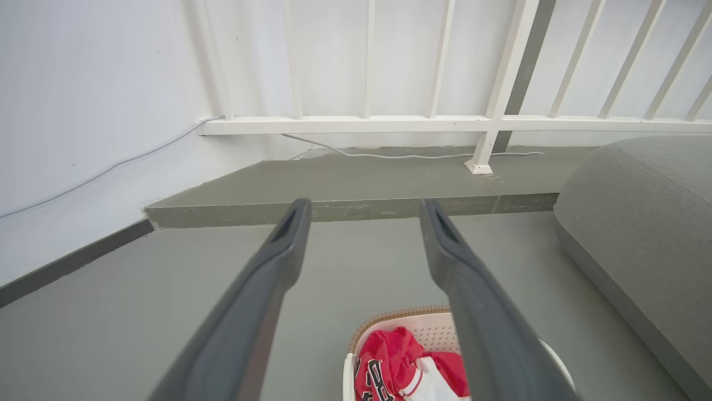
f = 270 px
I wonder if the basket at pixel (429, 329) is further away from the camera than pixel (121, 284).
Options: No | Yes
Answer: No
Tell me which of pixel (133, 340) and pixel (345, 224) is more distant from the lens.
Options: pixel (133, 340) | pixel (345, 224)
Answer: pixel (345, 224)
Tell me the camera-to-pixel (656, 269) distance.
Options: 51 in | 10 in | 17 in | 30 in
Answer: 17 in
